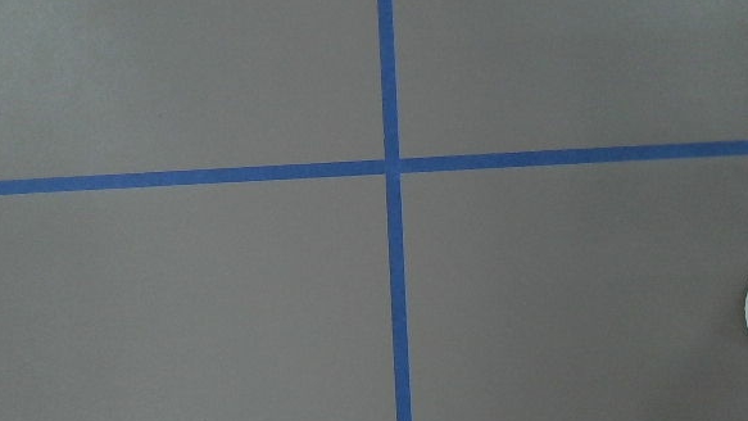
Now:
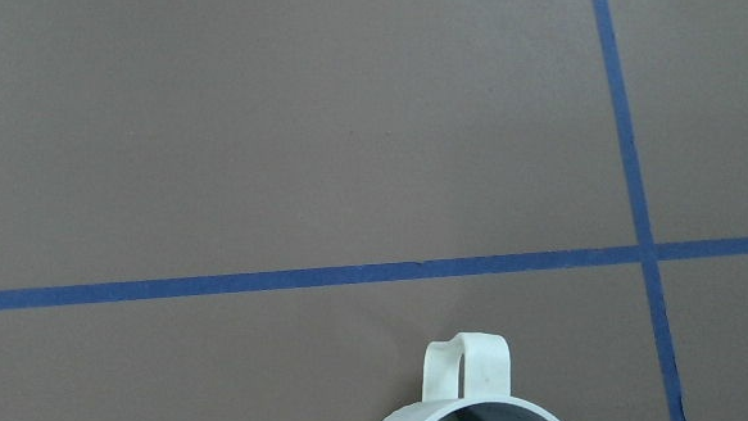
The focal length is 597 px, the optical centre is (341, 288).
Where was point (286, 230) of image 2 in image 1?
[687, 111]
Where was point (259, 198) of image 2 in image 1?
[665, 84]
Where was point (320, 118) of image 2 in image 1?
[717, 15]
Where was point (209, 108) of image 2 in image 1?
[623, 7]
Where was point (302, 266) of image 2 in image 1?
[700, 141]
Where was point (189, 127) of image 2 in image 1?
[606, 24]
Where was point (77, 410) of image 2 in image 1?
[524, 248]
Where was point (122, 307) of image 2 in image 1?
[556, 171]
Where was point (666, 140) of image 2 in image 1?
out of view
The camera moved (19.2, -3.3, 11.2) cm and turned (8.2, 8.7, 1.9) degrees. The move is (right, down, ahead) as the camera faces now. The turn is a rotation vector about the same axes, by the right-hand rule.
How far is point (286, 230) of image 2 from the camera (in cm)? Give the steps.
Same point in image 1: (687, 111)
Lens distortion: small
Corrected for the turn = (687, 111) rotated by (-8.2, -8.7, -1.9) degrees = (563, 201)
Parallax in x = 563 - 286 = 277 px
Pixels from centre = 563 - 341 = 222 px
Depth = (focal length * move right - pixels from centre * move ahead) / parallax = (597 * 19.2 - 222 * 11.2) / 277 = (11462.4 - 2486.4) / 277 = 8976 / 277 = 32.4 cm
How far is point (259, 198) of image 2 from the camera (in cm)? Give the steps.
Same point in image 1: (665, 84)
Lens distortion: small
Corrected for the turn = (665, 84) rotated by (-8.2, -8.7, -1.9) degrees = (542, 177)
Parallax in x = 542 - 259 = 283 px
Pixels from centre = 542 - 341 = 201 px
Depth = (focal length * move right - pixels from centre * move ahead) / parallax = (597 * 19.2 - 201 * 11.2) / 283 = (11462.4 - 2251.2) / 283 = 9211.2 / 283 = 32.5 cm
